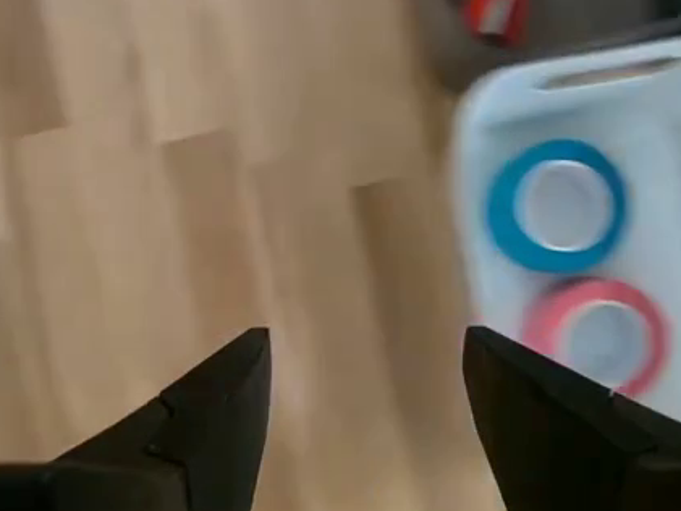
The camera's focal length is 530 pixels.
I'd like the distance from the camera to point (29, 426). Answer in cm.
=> The camera is 27 cm from point (29, 426).
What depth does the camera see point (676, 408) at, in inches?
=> Its depth is about 11 in.
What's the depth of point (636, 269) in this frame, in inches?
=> Depth: 11 in.
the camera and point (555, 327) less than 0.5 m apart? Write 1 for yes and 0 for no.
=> 1
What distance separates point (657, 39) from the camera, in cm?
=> Roughly 27 cm from the viewpoint.
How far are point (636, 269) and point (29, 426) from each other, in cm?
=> Estimated: 33 cm.
